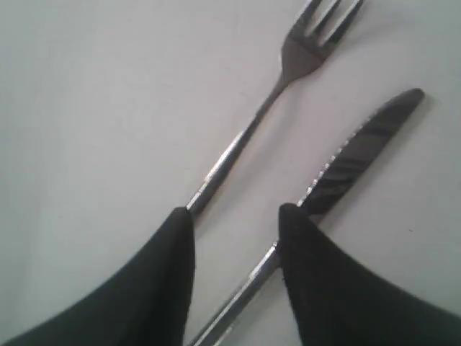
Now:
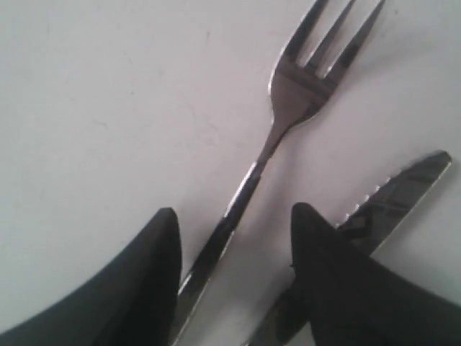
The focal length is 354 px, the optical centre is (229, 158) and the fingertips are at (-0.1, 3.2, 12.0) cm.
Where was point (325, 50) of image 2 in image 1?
[324, 25]
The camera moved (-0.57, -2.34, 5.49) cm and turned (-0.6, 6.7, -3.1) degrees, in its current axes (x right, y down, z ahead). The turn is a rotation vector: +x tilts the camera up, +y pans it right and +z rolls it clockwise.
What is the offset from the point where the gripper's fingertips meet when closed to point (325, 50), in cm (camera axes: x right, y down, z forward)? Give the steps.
In image 1: (324, 25)
Lens distortion: small
Without the rotation = (324, 25) rotated by (0.6, -6.7, 3.1) degrees = (288, 28)
Shift in x = 288 - 325 = -37 px
Pixels from centre = 288 - 229 = 59 px
Depth = (focal length * move right - pixels from centre * move ahead) / shift = (354 * (-0.57) - 59 * 5.49) / (-37) = (-201.78 - 323.91) / (-37) = -525.69 / (-37) = 14.2 cm
Right of the camera = (x - centre x) * depth / focal length = (325 - 229) * 14.2 / 354 = 3.9 cm
Down from the camera = (y - centre y) * depth / focal length = (50 - 158) * 14.2 / 354 = -4.3 cm
Offset = (right, down, depth) - fingertips = (3.9, -4.3, 14.2) - (-0.1, 3.2, 12.0) = (4.0, -7.5, 2.2) cm
Would the fingertips close on that exact spot? no
